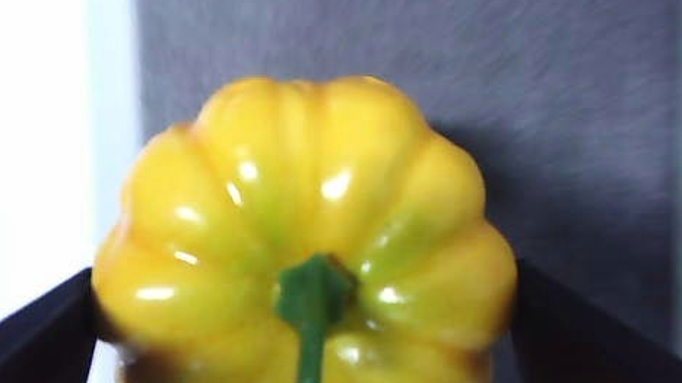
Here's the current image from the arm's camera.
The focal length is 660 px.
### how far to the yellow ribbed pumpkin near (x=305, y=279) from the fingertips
roughly 2.9 cm

